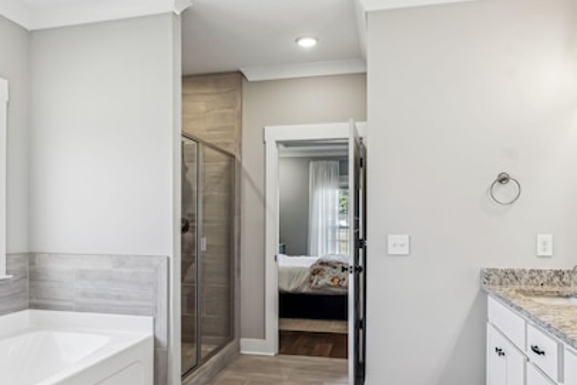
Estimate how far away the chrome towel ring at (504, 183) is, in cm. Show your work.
Edge pixels: (504, 172), (505, 206)
Physical size ≈ 20.1 cm
Apparent size = √((505 - 504)² + (206 - 172)²) = 34 px
Focal length ≈ 440 px
Distance = focal length · physical size / apparent size = 440 · 20.1 / 34 = 260.1 cm
